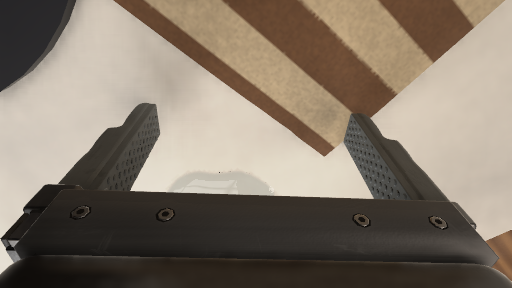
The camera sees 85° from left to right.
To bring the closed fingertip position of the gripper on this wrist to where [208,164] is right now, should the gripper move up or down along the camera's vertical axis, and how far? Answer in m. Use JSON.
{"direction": "down", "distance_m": 0.027}

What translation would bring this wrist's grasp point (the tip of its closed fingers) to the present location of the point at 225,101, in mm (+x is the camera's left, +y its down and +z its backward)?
(18, -14, -9)

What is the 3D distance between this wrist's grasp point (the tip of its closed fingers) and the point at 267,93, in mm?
21

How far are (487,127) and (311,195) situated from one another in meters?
0.126

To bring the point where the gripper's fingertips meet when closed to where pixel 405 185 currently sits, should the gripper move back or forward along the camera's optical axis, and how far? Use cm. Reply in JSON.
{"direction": "back", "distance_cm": 5.6}

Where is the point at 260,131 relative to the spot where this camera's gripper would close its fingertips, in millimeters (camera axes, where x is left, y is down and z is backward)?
(-4, 4, -20)

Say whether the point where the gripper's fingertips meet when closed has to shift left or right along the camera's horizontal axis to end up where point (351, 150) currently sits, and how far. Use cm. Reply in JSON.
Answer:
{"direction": "right", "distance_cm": 5.5}

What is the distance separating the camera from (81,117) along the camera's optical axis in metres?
0.176

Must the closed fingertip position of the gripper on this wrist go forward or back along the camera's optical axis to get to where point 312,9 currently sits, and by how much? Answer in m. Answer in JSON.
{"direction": "back", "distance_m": 0.019}

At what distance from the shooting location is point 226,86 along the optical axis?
6.57 inches

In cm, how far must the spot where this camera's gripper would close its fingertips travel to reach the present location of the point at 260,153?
3.6

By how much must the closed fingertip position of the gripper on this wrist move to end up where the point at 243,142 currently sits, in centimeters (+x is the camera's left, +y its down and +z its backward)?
(0.7, 1.1, -2.5)

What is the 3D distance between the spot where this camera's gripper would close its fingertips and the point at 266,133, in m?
0.023

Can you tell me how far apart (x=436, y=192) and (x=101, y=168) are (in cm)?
12.5

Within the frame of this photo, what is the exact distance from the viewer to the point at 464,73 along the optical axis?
0.166 m

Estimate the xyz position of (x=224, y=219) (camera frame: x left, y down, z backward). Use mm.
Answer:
(8, 19, -70)

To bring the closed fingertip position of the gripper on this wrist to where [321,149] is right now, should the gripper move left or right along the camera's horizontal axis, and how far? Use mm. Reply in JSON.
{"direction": "right", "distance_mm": 46}

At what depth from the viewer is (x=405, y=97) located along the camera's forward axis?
17.3cm

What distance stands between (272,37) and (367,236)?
118 mm

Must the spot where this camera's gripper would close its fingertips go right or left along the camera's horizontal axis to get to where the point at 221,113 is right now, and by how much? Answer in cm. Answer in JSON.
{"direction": "left", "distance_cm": 2.1}
